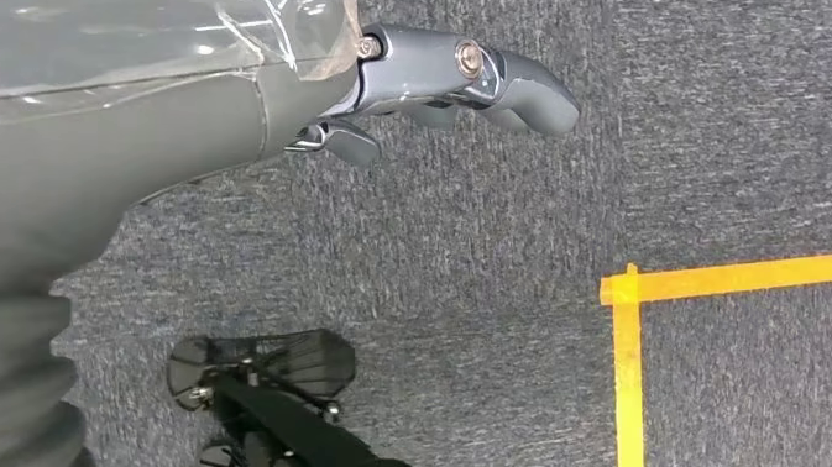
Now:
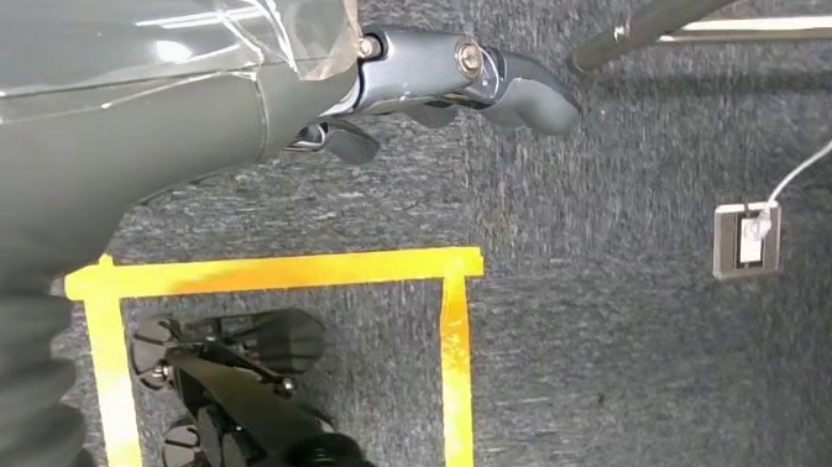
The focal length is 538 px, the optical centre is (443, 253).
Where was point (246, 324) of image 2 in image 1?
moved
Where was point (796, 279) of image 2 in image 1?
out of view
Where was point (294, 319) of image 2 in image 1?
moved
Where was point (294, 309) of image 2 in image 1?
moved
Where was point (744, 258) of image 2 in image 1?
out of view
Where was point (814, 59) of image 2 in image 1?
out of view
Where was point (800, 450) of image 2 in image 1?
out of view
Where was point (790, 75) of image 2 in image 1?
out of view
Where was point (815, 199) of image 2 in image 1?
out of view
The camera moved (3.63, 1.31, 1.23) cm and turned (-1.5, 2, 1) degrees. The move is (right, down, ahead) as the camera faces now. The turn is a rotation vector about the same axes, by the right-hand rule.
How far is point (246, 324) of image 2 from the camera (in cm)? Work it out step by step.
Match in image 1: it moved, so can't triangulate
Estimated depth ≈ 6.1 cm
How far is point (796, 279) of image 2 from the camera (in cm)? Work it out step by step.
Match in image 1: out of view, so can't triangulate
Estimated depth ≈ 6.9 cm
